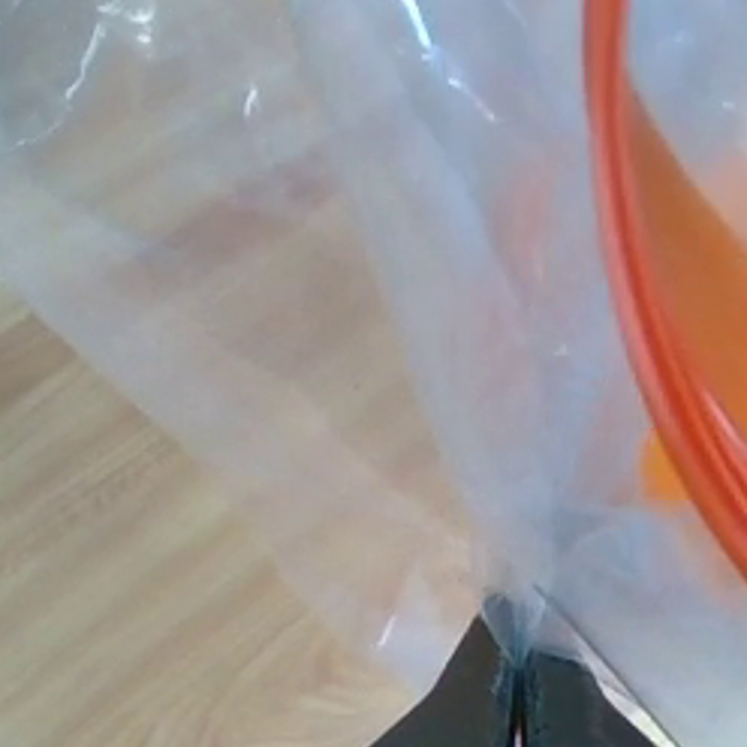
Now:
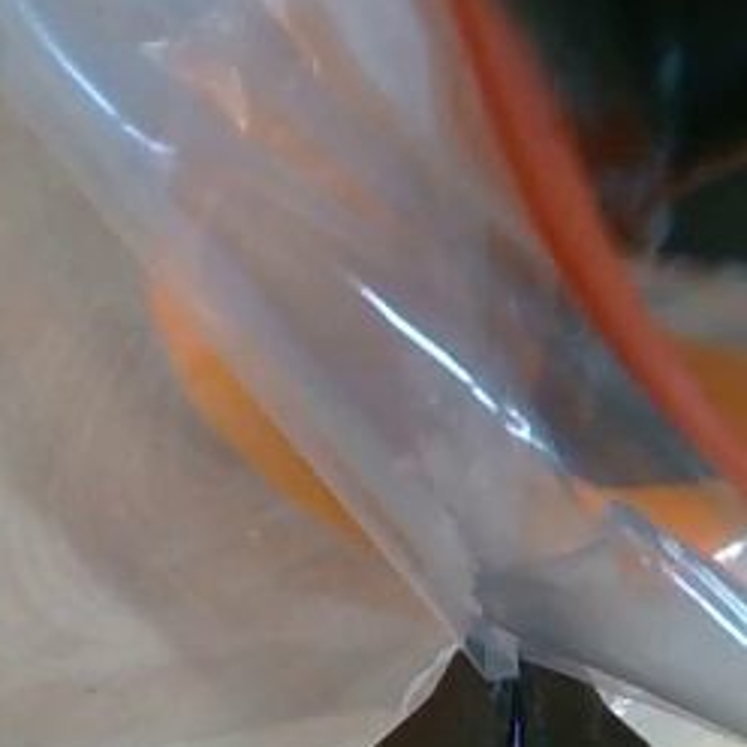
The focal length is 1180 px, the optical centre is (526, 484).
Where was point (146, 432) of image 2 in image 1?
out of view
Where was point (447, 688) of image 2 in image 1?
on the gripper
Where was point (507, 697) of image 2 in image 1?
on the gripper
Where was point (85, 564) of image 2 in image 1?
out of view
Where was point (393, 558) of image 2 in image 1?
out of view
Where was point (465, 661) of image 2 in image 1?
on the gripper
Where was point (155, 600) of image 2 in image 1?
out of view
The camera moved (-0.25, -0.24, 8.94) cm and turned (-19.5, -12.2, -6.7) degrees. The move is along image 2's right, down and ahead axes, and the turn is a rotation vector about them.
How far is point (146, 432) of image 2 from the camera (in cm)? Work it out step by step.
In image 1: out of view, so can't triangulate
Depth by eye ~ 16.7 cm
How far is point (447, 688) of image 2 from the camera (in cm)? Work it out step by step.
In image 1: it moves with the camera, so can't triangulate
Depth by eye ~ 11.5 cm
